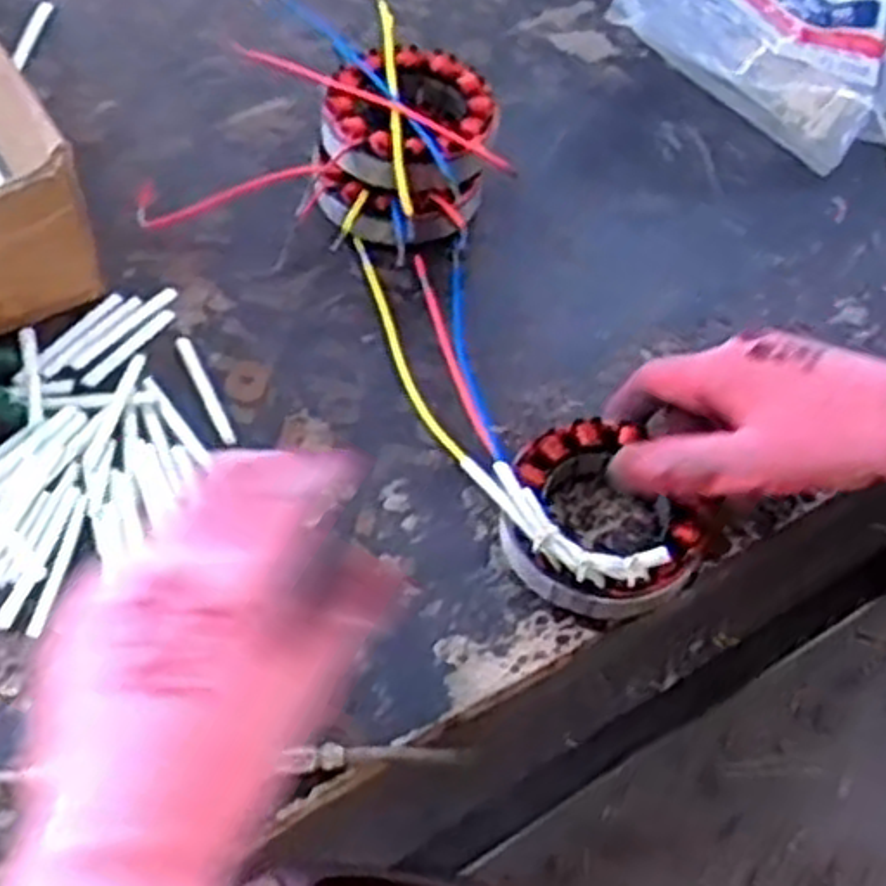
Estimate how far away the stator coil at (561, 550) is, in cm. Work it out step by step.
Edges: (530, 441), (660, 604)
Real span ≈ 8.9 cm
Apparent span = √((660 - 530)² + (604 - 441)²) = 208 px
Focal length ≈ 1120 px
Depth = focal length · real span / apparent span = 1120 · 8.9 / 208 = 47.9 cm
